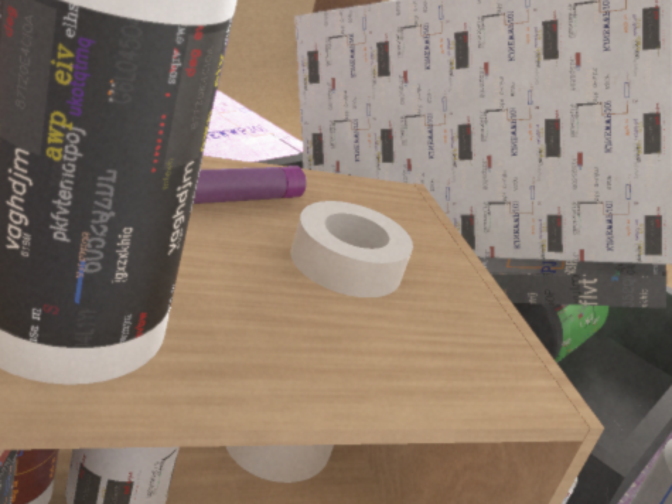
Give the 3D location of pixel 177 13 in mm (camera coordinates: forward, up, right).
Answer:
(207, 63, -42)

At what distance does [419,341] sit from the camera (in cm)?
33.7

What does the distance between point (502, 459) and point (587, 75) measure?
31.2 centimetres

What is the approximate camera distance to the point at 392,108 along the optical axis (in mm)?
653

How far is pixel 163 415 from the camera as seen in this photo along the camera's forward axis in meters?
0.260

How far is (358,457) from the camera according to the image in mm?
514

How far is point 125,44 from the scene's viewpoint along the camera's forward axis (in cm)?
20.6

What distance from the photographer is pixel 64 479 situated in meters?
0.441

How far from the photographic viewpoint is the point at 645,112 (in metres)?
0.538

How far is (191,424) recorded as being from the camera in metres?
0.260

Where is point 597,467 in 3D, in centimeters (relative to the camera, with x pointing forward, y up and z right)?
(47.0, -13.1, 15.9)

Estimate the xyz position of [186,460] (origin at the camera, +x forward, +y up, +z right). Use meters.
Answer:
(0.474, -0.124, -0.089)

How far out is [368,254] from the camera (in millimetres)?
351
